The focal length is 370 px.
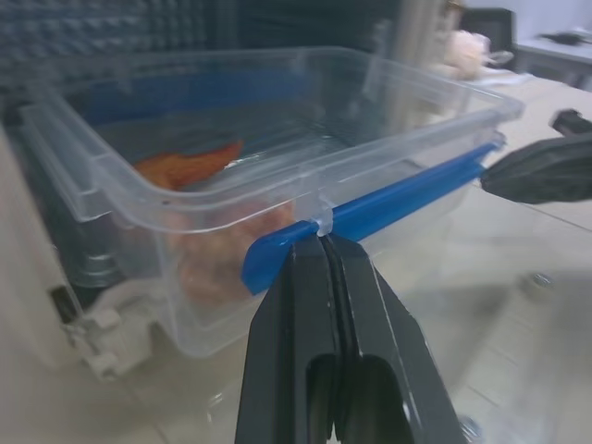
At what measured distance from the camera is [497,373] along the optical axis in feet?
0.61

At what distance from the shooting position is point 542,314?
21.6 cm

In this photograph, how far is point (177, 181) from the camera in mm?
216

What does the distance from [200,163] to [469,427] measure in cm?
20.7

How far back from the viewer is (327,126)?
32.9cm

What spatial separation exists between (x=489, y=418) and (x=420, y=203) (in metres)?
0.11

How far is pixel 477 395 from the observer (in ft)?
0.57

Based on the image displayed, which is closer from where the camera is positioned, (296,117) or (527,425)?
(527,425)

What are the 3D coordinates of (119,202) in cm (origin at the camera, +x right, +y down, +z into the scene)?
(-4.7, -0.6, 9.7)

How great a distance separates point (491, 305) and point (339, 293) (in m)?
0.19

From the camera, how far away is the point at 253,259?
0.10 meters

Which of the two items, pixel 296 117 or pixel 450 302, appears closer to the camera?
pixel 450 302

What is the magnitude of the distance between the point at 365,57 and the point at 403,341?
0.918ft

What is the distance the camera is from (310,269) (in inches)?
2.89

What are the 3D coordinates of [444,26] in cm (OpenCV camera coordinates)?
(10.6, -14.1, 25.7)

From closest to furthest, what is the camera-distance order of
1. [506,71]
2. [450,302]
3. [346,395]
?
[346,395] < [450,302] < [506,71]

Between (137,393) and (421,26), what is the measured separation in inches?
11.22

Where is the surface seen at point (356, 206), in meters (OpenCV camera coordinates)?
(0.020, -0.006, 0.121)

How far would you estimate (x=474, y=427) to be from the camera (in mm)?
163

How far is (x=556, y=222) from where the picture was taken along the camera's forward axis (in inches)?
11.62

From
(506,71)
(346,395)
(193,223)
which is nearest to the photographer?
(346,395)
